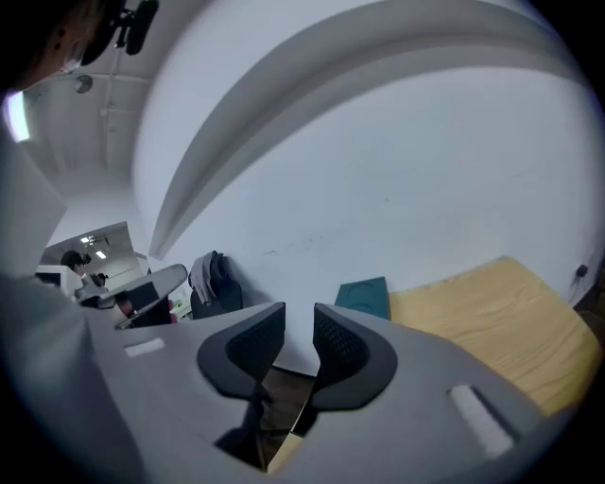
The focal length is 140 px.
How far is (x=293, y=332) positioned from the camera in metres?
0.693

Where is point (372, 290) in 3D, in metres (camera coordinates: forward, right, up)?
(0.381, 0.205, -0.154)

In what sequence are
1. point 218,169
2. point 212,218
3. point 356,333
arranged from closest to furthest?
point 356,333 < point 218,169 < point 212,218

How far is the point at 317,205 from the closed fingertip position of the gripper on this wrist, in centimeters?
37.9

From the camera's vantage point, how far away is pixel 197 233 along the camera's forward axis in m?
0.828

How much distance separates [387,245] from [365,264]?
9.1cm

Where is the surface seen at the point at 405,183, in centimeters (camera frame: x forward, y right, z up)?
(32.3, 27.4, 14.6)

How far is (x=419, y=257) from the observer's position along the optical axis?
0.355 meters

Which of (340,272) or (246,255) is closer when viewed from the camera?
(340,272)

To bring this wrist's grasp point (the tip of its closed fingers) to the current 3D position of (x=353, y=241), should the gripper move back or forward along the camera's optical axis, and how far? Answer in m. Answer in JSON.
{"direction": "forward", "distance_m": 0.324}

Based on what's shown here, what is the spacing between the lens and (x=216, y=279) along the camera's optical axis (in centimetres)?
61.9

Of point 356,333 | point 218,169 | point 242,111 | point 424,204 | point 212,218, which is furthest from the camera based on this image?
point 212,218

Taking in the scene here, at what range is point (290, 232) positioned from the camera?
0.517 meters

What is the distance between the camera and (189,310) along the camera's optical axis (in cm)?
107.7

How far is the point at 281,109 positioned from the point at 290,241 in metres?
0.474

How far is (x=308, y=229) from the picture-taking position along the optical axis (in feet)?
1.584

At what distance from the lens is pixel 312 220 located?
1.537 feet

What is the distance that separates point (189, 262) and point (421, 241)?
4.932ft

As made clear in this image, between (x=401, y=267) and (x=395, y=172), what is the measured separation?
277 millimetres

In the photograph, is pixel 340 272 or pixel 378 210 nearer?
pixel 378 210

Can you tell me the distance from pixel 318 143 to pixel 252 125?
0.928 ft

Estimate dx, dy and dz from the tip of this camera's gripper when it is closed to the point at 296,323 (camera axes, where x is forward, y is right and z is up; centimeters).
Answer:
(55.2, -2.6, -37.8)

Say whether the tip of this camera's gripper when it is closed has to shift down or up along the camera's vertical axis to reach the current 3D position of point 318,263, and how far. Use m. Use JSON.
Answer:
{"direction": "down", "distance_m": 0.036}

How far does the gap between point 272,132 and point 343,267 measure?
525 millimetres

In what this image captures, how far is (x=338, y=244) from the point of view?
1.487ft

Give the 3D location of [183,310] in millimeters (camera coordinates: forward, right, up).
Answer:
(1020, -1108, -674)
